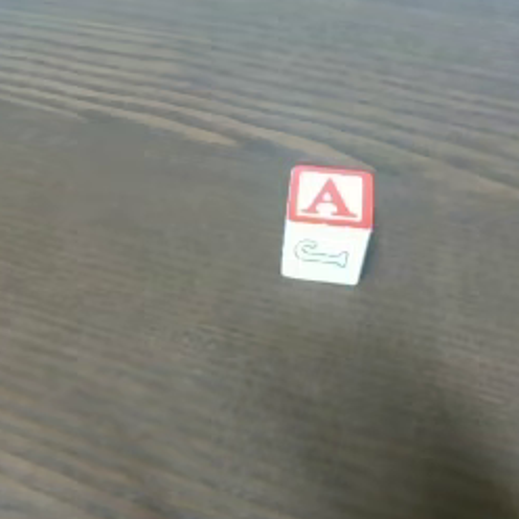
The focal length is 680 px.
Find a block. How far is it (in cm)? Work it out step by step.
Pixel: (329, 204)
Edges: (322, 282), (335, 169)
Apparent size = sqrt((335 - 322)^2 + (282 - 169)^2) = 114 px
Physical size ≈ 4.1 cm
Depth = focal length * physical size / apparent size = 680 * 4.1 / 114 = 24.5 cm
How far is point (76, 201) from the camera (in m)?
0.29
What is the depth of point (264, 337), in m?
0.25
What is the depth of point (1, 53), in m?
0.35
